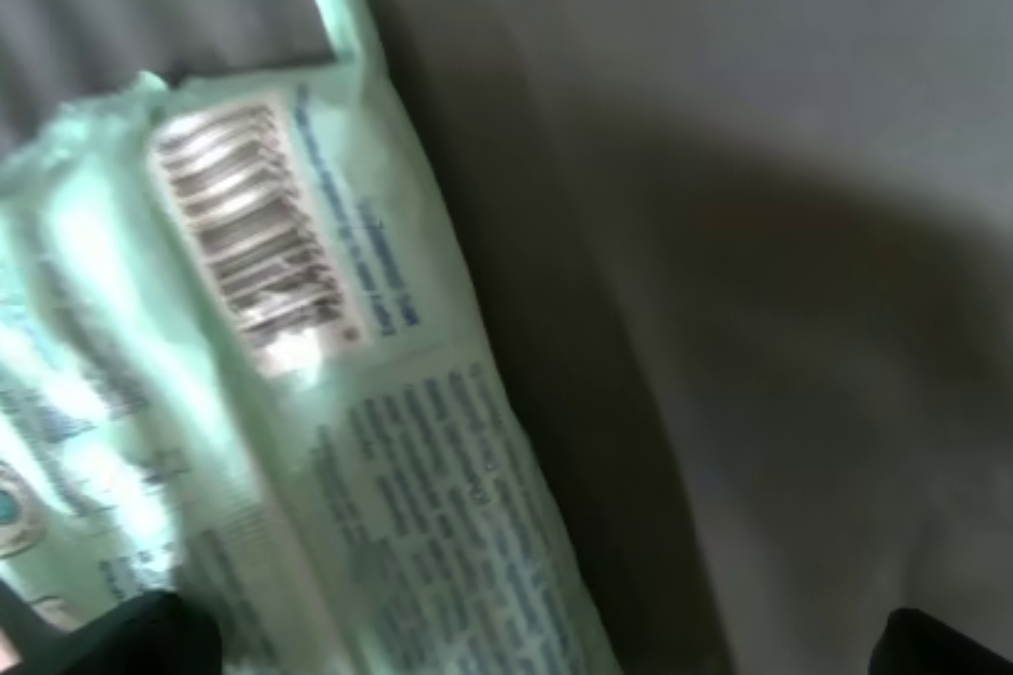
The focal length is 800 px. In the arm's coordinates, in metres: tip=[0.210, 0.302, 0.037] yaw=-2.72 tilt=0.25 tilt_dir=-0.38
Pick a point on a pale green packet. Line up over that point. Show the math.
Pale green packet: at (316, 407)
Spot straight below the gripper: (533, 643)
Error right in the image ≈ -0.021 m
Error up in the image ≈ 0.030 m
Image right, in the arm's axes = (cos(yaw), sin(yaw)) = (cos(-2.72), sin(-2.72)) = (-0.912, -0.409)
Image up, in the arm's axes = (-sin(yaw), cos(yaw)) = (0.409, -0.912)
Move = error right * image right + error up * image up = -0.021 * (-0.912, -0.409) + 0.030 * (0.409, -0.912) = (0.031, -0.019) m
Target = tip + move = (0.210, 0.302) + (0.031, -0.019) = (0.241, 0.283) m
Distance to move = sqrt(0.031^2 + (-0.019)^2) = 0.036 m
Lined up to begin with (within 0.02 m)? 0.036 >= 0.02, so no
